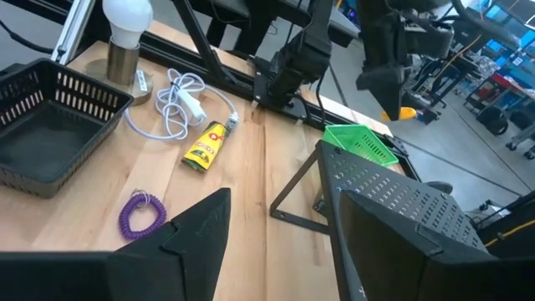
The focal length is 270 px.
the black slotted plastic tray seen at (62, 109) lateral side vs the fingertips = left
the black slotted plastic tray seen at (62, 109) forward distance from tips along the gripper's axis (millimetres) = 251
